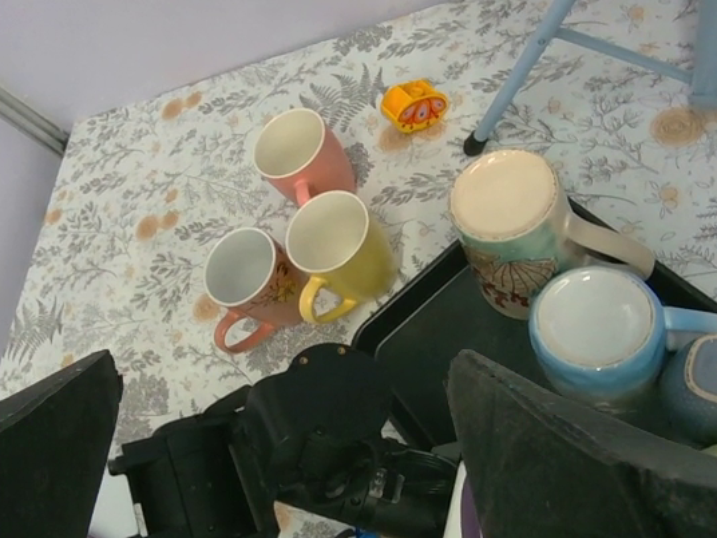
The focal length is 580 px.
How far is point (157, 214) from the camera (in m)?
0.80
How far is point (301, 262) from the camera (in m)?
0.52
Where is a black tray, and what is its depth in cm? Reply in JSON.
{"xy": [435, 320], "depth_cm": 53.7}
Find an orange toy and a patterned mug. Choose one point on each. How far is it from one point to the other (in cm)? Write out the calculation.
Orange toy: pixel (415, 105), depth ≈ 58.8 cm
Patterned mug: pixel (253, 300), depth ≈ 52.4 cm
Difference across the image ≈ 25.5 cm
Depth difference = 58.8 - 52.4 = 6.4 cm
Distance = √(difference across the image² + depth difference²) = √(25.5² + 6.4²) = 26.3 cm
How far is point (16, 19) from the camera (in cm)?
78.6
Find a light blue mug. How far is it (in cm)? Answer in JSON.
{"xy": [603, 329], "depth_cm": 37.8}
